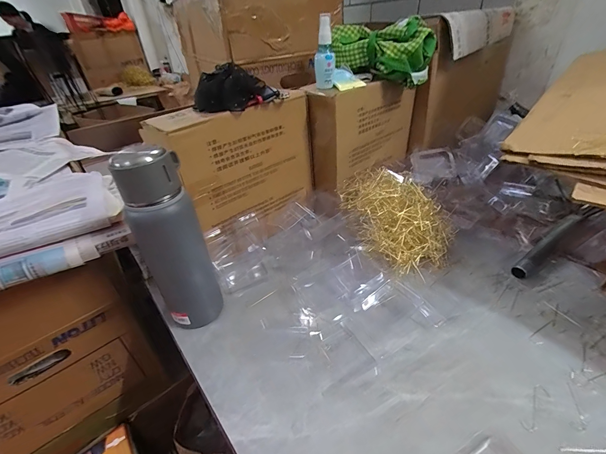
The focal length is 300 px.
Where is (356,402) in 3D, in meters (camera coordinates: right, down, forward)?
(0.065, 0.214, 0.364)

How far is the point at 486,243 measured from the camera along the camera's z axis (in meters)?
0.577

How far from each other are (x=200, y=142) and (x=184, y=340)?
0.309 m

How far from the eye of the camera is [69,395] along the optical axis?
57.4 cm

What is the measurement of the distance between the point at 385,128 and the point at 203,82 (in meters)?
0.408

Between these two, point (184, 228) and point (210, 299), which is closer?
point (184, 228)

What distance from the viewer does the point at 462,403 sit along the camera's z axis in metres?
0.356

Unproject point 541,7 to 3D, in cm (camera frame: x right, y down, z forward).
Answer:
(60.7, -55.9, 75.9)

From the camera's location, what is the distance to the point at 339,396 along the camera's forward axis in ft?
1.219

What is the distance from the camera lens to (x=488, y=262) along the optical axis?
54.6 cm

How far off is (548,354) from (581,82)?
0.470m

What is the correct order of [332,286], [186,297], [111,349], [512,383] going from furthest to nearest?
[111,349] → [332,286] → [186,297] → [512,383]

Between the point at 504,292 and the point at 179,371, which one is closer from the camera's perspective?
the point at 504,292

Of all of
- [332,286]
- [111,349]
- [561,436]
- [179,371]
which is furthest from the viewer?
[179,371]

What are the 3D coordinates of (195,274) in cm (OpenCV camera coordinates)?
(-16.1, 7.0, 44.6)

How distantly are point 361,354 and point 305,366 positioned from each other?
0.259 feet

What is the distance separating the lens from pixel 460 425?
0.337 metres

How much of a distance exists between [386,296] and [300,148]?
0.334m

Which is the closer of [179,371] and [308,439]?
[308,439]

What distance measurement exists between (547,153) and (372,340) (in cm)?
36.2

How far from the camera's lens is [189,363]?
0.432 metres

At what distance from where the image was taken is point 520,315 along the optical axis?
452mm

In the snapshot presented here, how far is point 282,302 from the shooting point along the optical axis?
0.502m
